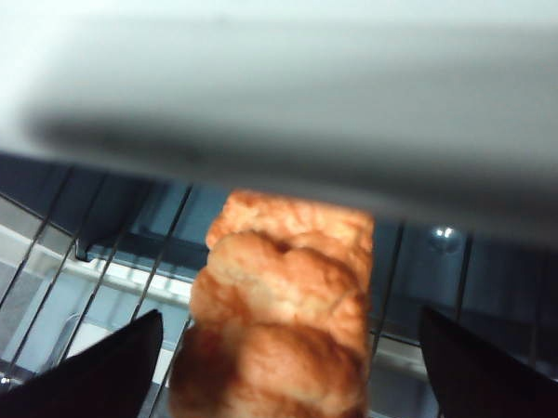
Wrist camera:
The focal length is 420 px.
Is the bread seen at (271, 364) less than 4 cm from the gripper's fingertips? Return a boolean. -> true
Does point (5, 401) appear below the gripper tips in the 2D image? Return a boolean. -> true
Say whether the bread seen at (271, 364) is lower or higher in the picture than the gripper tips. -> lower
